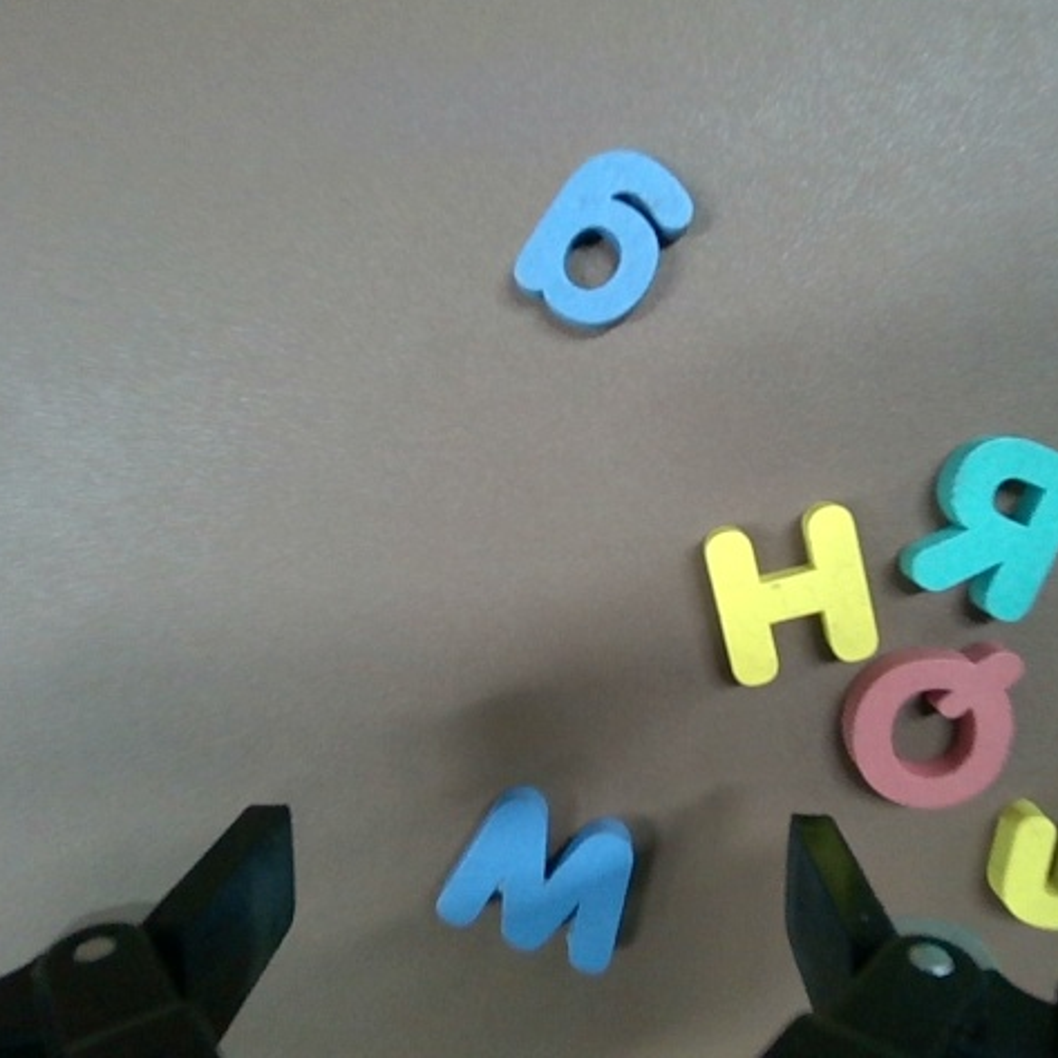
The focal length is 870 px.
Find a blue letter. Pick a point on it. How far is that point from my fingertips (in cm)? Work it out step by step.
Where the fingertips would meet: at (540, 858), depth ≈ 16.4 cm
Blue letter: at (506, 857), depth ≈ 17.9 cm
Forward = object depth - fingertip depth = 17.9 - 16.4 = 1.5 cm
Right of the fingertips ≈ -0.8 cm
Down from the fingertips ≈ 0.6 cm
Straight-line distance = √(forward² + right² + down²) = √(1.5² + (-0.8)² + 0.6²) = 1.8 cm
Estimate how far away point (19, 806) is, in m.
0.185
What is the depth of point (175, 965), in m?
0.113
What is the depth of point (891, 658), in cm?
17.6
